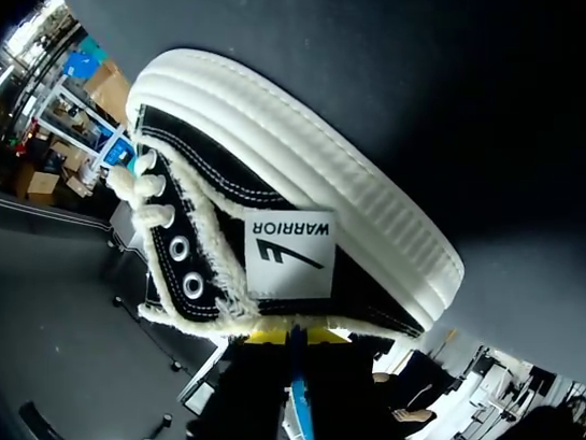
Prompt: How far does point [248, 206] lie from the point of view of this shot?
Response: 9.1 cm.

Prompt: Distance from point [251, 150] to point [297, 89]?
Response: 3.0 cm.

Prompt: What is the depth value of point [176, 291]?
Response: 9.2 cm.

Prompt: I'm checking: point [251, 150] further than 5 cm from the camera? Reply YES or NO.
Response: YES.

